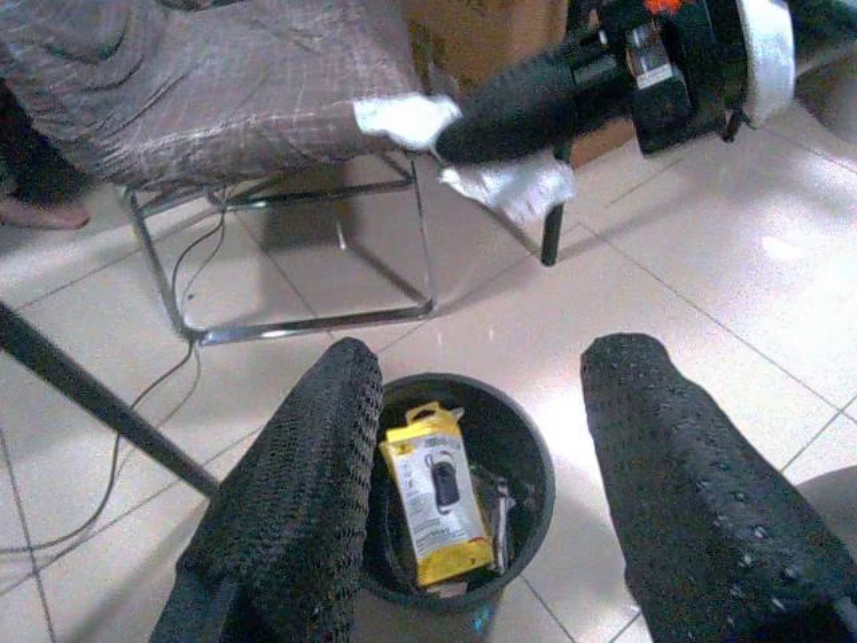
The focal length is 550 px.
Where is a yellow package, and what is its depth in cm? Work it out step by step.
Location: (423, 452)
Opposite edges: (412, 411), (457, 575)
Size in pixels = sqrt((457 - 412)^2 + (575 - 411)^2) = 170 px
Real size: about 20.4 cm
Depth = focal length * real size / size in pixels = 550 * 20.4 / 170 = 66.0 cm
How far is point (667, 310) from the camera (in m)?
0.946
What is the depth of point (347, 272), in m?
1.033
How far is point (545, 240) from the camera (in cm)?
97.5
